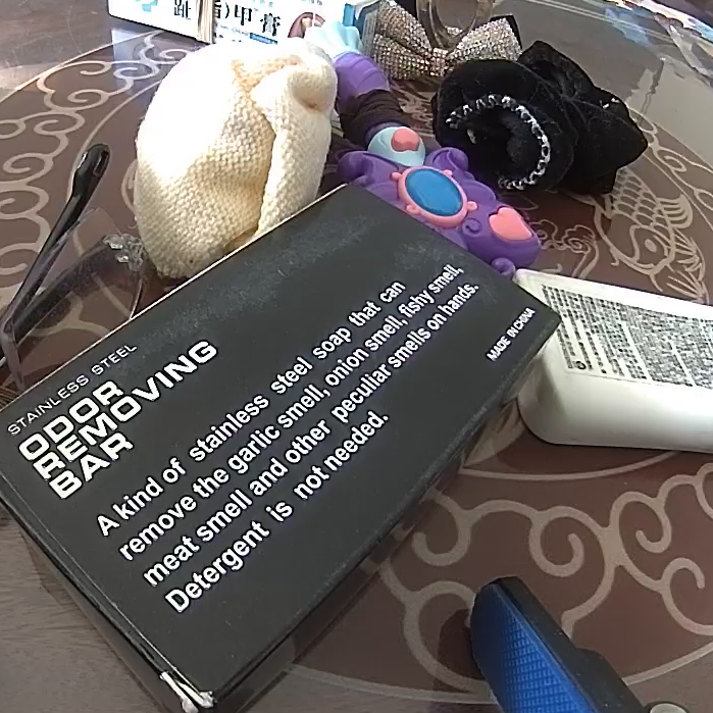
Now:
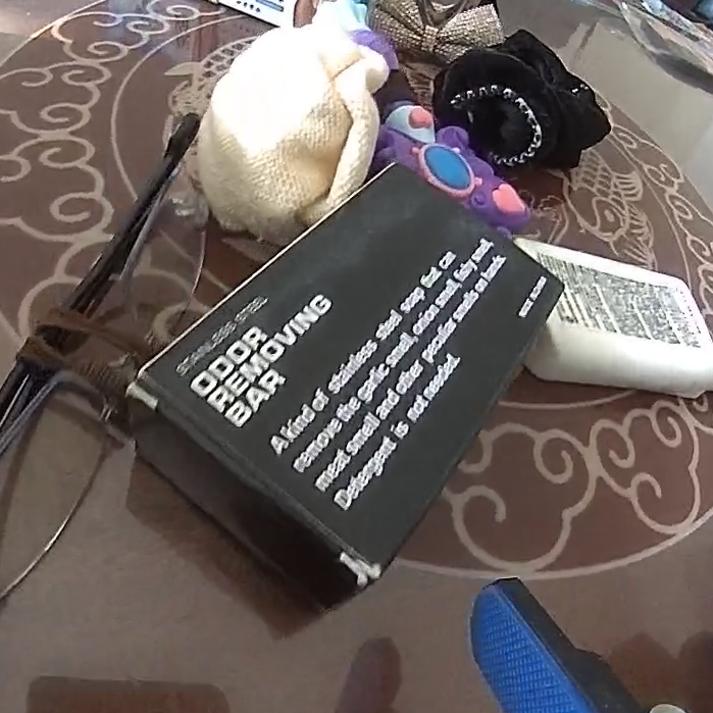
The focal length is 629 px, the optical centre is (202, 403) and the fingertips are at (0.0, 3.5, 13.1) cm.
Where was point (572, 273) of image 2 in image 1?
[590, 309]
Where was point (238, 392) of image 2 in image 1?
[71, 458]
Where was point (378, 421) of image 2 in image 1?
[251, 498]
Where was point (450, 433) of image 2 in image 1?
[358, 515]
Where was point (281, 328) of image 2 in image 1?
[143, 382]
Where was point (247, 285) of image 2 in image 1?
[117, 331]
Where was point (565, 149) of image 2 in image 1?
[587, 168]
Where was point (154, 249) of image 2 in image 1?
[87, 301]
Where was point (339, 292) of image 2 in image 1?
[231, 336]
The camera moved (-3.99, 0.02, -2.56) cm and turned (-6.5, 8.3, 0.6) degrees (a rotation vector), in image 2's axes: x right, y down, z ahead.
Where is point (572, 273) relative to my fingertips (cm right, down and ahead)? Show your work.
In image 1: (590, 309)
Lens distortion: too large to triangulate
Depth ≈ 17.4 cm
Right of the camera ≈ 11.9 cm
Down from the camera ≈ -4.2 cm
From the fingertips = (right, down, depth) - fingertips = (11.9, -4.2, 17.4) - (0.0, 3.5, 13.1) = (11.9, -7.7, 4.3) cm
Between the fingers? no
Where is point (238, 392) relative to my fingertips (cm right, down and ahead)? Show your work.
In image 1: (71, 458)
Lens distortion: small
Without the rotation = (71, 458) rotated by (6.5, -8.3, -0.6) degrees = (-27, 389)
Disparity in x = -27 - 238 = -265 px
Pixels from centre = -27 - 202 = -229 px
Depth = (focal length × move right - pixels from centre × move ahead) / disparity = (629 × (-3.99) - (-229) × (-2.56)) / (-265) = (-2509.71 - 586.24) / (-265) = -3095.95 / (-265) = 11.7 cm
Right of the camera = (x - centre x) × depth / focal length = (238 - 202) × 11.7 / 629 = 0.7 cm
Down from the camera = (y - centre y) × depth / focal length = (392 - 403) × 11.7 / 629 = -0.2 cm
From the fingertips = (right, down, depth) - fingertips = (0.7, -0.2, 11.7) - (0.0, 3.5, 13.1) = (0.7, -3.7, -1.4) cm
Between the fingers? no
